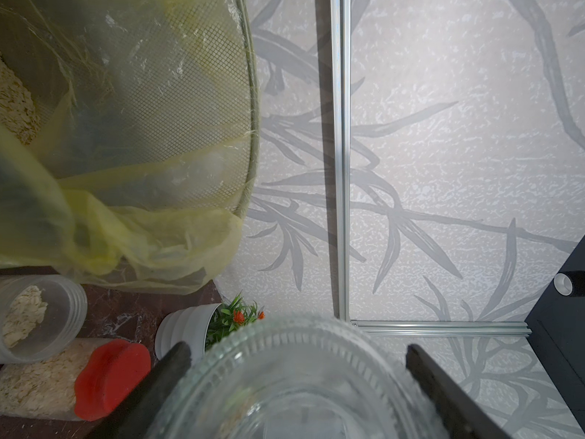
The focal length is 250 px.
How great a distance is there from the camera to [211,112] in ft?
0.874

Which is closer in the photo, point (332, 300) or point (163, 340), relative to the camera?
point (163, 340)

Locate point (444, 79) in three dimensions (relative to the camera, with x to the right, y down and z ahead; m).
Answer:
(0.260, -0.224, 0.406)

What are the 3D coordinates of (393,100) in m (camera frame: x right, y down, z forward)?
(0.183, -0.202, 0.436)

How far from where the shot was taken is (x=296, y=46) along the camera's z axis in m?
0.409

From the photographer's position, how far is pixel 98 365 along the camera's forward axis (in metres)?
0.263

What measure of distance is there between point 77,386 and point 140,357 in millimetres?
56

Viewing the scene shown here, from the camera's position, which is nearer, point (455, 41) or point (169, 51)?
point (169, 51)

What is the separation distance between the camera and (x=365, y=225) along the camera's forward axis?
1.982 ft

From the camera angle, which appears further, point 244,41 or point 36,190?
point 244,41

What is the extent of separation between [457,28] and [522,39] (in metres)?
0.102

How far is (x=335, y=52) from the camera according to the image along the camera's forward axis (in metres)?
0.372

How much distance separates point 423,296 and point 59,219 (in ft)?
2.735

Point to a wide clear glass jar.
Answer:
(297, 384)

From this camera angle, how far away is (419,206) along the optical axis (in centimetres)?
55.4

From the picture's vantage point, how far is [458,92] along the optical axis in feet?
1.360

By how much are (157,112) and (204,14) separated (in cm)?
10.4

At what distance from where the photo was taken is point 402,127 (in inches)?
18.13
